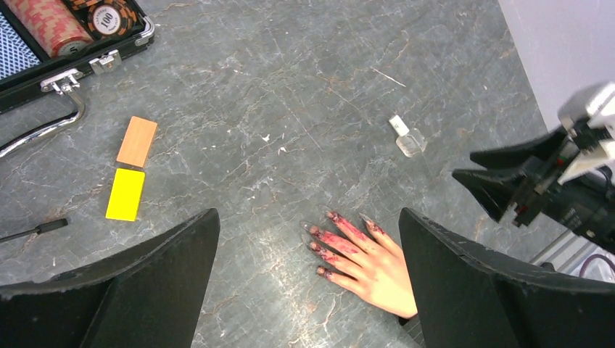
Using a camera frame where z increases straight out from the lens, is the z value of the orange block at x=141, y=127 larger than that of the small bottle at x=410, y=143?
no

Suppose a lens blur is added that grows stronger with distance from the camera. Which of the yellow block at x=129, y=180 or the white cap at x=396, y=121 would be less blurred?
the yellow block

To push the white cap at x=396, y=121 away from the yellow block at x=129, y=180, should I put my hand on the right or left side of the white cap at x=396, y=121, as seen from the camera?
left

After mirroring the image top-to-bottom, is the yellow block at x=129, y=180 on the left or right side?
left

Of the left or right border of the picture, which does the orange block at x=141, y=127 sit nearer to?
left

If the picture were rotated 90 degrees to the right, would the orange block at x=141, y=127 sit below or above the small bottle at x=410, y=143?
above

